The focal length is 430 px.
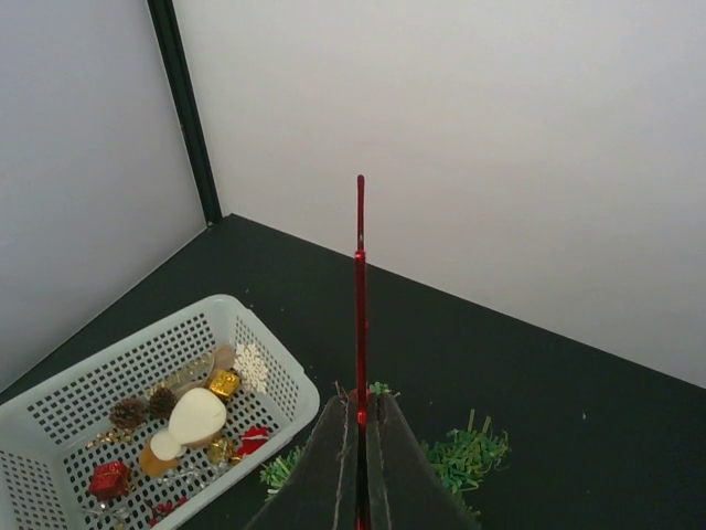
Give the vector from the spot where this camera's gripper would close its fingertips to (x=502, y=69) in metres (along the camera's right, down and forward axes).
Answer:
(0.188, -0.278, 0.437)

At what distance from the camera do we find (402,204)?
0.745 m

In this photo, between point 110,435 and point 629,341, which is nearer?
point 110,435

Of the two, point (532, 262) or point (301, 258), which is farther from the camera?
point (301, 258)

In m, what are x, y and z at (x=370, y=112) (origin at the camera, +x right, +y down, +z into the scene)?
(0.033, -0.238, 0.665)

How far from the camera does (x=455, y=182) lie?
0.666 m

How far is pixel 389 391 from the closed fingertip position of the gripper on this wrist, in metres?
0.597

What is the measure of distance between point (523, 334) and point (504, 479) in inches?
10.23

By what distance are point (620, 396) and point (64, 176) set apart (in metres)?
0.939

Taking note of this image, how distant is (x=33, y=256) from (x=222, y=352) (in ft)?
1.116

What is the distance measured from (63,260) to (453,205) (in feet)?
2.174

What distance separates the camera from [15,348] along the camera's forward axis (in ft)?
2.319

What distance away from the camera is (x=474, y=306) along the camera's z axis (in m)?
0.792

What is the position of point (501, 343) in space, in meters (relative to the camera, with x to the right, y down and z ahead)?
(0.259, 0.131, 0.730)

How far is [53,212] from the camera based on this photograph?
68.7 cm

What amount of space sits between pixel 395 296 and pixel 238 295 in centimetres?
29.5

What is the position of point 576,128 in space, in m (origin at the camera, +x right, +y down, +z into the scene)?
(0.283, -0.171, 0.532)

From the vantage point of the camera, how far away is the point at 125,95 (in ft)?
2.401

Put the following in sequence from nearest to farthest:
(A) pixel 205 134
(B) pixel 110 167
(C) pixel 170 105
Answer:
1. (B) pixel 110 167
2. (C) pixel 170 105
3. (A) pixel 205 134

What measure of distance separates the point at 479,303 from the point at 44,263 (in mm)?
749

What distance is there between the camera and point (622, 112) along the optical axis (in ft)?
1.632

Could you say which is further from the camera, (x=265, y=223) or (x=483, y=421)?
(x=265, y=223)

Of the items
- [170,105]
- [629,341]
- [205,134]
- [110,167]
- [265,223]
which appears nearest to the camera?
[629,341]

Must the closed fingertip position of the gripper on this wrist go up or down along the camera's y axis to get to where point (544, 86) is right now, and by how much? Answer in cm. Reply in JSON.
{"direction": "up", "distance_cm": 25.2}

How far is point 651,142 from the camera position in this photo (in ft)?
1.644

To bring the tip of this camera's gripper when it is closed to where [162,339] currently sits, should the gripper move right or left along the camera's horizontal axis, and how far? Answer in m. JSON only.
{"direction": "left", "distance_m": 0.280}

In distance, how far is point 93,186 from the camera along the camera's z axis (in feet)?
2.411
